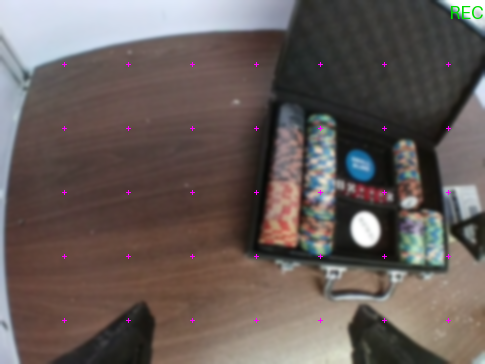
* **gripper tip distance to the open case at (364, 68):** 323 mm
